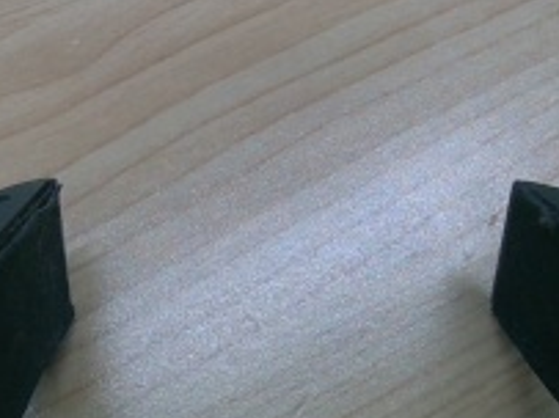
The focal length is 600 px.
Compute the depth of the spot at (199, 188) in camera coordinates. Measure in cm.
The camera is 11.3cm from the spot at (199, 188).
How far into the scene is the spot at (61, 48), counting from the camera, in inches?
The depth is 5.0in.
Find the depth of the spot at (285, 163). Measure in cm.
Looks like 11.7cm.
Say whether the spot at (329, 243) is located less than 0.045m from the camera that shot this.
no
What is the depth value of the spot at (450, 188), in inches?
Looks like 4.6in.
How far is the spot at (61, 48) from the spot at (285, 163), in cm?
Estimated: 5.5cm.
